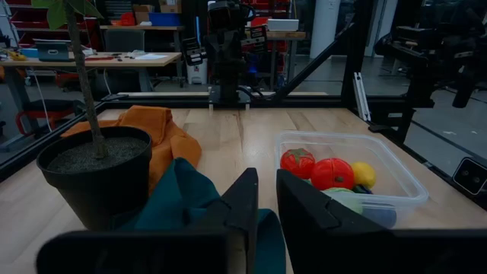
Operator: Operator question: is the tupperware at column 396, row 164 to the gripper's left in this view? Return a boolean.
Robot: false
Operator: depth of the tupperware at column 396, row 164
In centimeters, please. Round it. Reply in plain English.
Robot: The camera's distance to the tupperware at column 396, row 164 comes out to 32cm.
